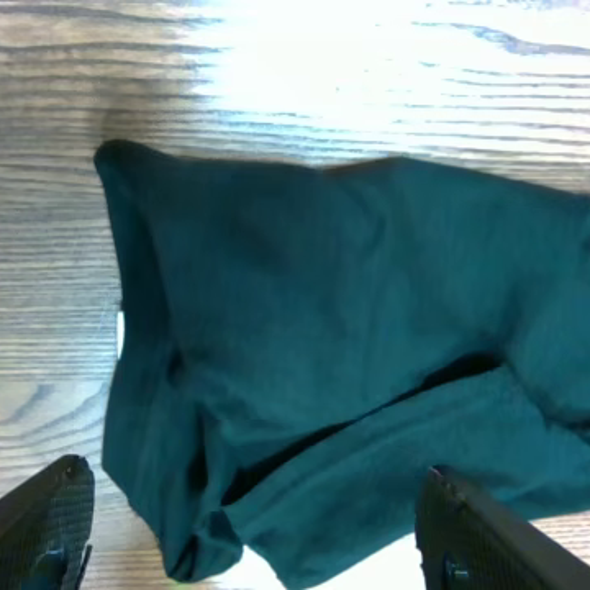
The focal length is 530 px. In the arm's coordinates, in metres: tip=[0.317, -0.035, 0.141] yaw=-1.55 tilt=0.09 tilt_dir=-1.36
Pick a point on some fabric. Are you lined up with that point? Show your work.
Fabric: at (405, 317)
Spot straight below the gripper: (227, 231)
Error right in the image ≈ 0.084 m
Error up in the image ≈ -0.046 m
Image right, in the arm's axes = (cos(yaw), sin(yaw)) = (cos(-1.55), sin(-1.55)) = (0.021, -1.000)
Image up, in the arm's axes = (-sin(yaw), cos(yaw)) = (1.000, 0.021)
Move = error right × image right + error up × image up = 0.084 × (0.021, -1.000) + (-0.046) × (1.000, 0.021) = (-0.044, -0.085) m
New position = tip + move = (0.317, -0.035) + (-0.044, -0.085) = (0.273, -0.120) m
Length of the move = √((-0.044)² + (-0.085)²) = 0.096 m
Lined up (within 0.02 m)? 0.096 ≥ 0.02, so no
